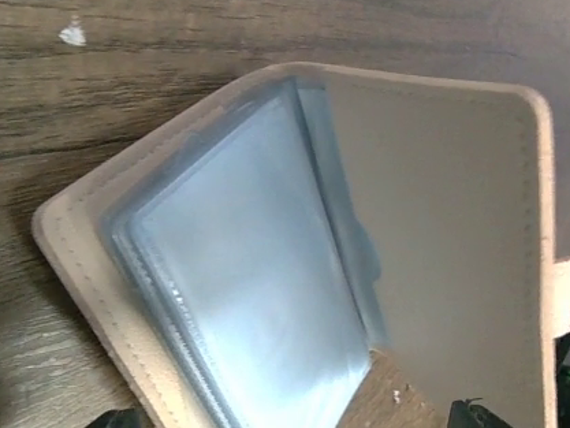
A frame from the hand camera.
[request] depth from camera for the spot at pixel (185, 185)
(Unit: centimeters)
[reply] Approximately 11.1 cm.
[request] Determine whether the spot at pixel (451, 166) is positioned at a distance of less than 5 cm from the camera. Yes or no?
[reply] no
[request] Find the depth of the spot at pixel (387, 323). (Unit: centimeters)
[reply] Estimated at 15.8 cm.
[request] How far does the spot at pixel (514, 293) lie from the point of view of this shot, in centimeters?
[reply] About 10.4 cm.
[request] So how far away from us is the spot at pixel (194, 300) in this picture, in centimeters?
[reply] 11.4 cm.
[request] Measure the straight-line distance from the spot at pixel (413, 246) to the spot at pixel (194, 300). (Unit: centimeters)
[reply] Looks like 5.2 cm.
